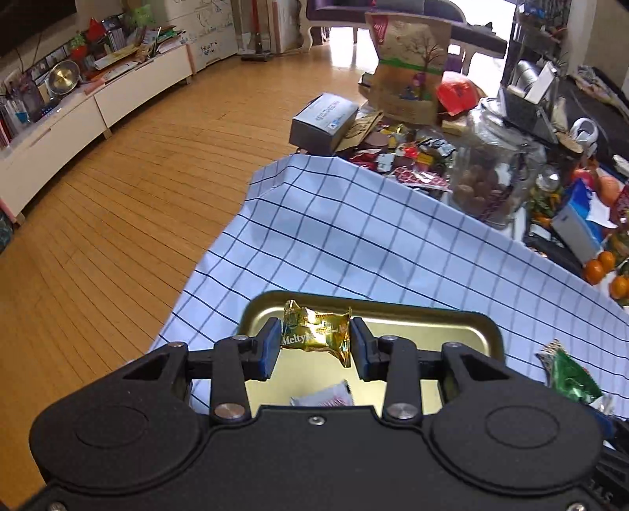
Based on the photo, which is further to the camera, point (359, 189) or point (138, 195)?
point (138, 195)

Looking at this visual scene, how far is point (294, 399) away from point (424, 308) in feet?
0.58

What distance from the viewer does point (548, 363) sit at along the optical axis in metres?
0.28

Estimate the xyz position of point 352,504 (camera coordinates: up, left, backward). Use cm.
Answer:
(-4.2, -0.6, -3.6)

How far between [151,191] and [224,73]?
4.229 feet

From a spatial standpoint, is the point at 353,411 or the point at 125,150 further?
the point at 125,150

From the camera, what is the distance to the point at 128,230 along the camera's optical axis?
846mm

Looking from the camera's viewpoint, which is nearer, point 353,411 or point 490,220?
point 353,411

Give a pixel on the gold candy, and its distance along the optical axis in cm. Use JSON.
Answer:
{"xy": [317, 333], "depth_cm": 15.2}

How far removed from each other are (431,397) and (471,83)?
728mm

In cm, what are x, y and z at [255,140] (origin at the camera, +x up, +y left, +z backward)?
(47.2, 25.3, -111.6)

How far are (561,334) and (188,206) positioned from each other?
1024mm

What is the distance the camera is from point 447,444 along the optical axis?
0.150 ft

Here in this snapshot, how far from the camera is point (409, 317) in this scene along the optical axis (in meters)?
0.34

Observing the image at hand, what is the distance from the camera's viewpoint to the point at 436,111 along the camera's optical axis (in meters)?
0.52

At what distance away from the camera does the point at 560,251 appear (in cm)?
36.3

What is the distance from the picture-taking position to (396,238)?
14.86 inches

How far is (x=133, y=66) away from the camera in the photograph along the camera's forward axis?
119.6cm
